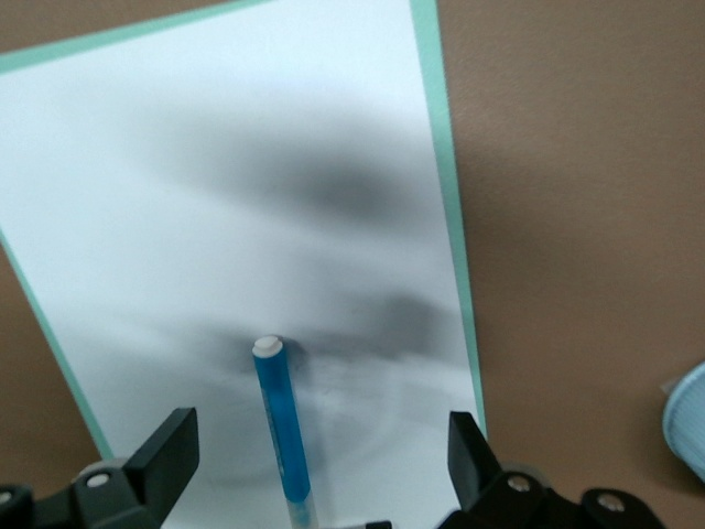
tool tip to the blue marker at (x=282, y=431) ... 7.1cm.
